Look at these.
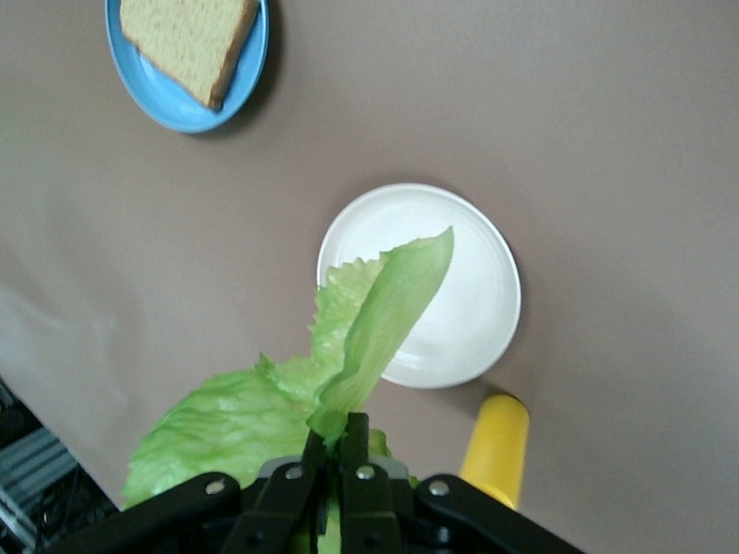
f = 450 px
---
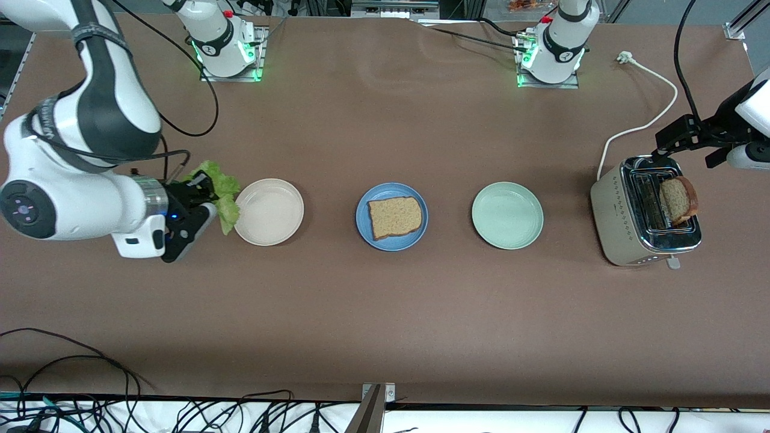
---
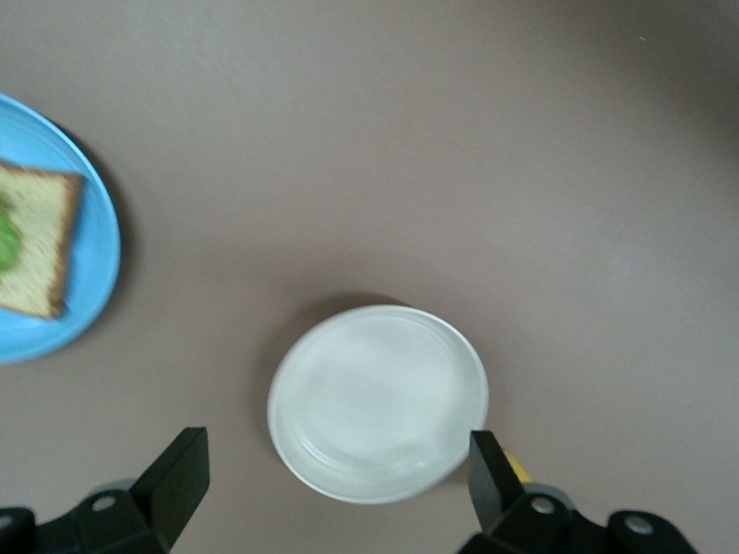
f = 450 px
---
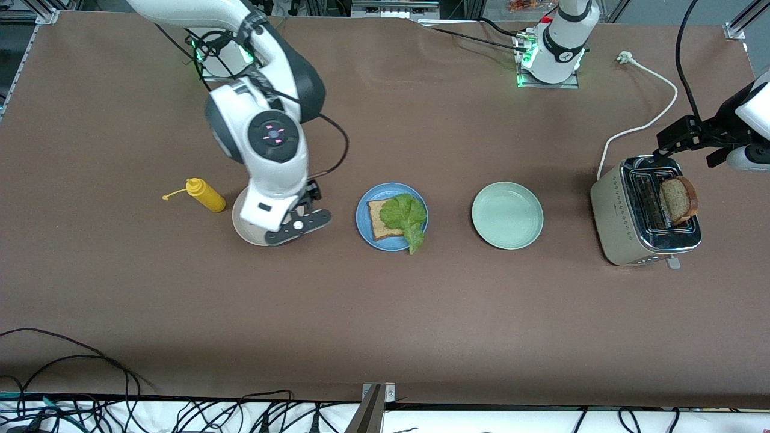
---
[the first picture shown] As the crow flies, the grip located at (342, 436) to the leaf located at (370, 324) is 1.5 inches.
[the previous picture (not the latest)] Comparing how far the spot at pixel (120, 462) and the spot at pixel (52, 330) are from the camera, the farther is the spot at pixel (120, 462).
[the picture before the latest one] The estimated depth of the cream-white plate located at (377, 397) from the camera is 16.6 inches.
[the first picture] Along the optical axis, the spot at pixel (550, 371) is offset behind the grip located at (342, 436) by 10.6 inches.
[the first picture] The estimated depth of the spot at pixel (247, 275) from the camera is 20.5 inches.
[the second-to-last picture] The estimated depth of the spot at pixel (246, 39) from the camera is 13.1 inches.
